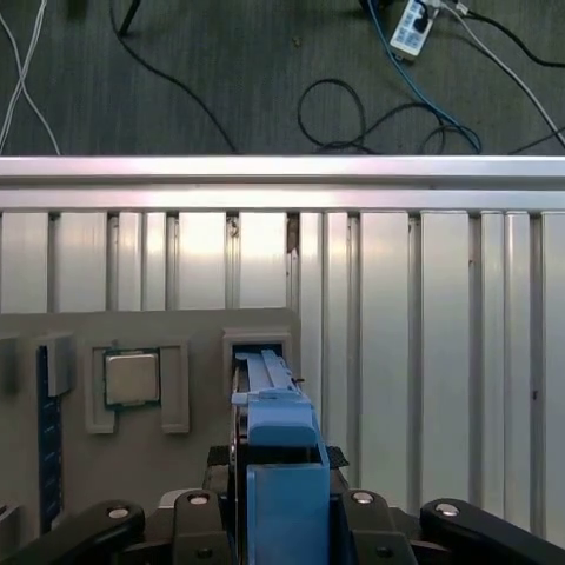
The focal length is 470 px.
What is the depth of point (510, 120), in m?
1.156
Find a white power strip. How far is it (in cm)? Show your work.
Pixel: (407, 41)
Edge pixels: (397, 24), (426, 37)
Apparent span = sqrt((426 - 397)^2 + (37 - 24)^2) = 32 px
Physical span: about 7.8 cm
Depth = focal length * physical span / apparent span = 470 * 7.8 / 32 = 114.6 cm
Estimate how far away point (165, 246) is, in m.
0.311
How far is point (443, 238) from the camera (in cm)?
30.8
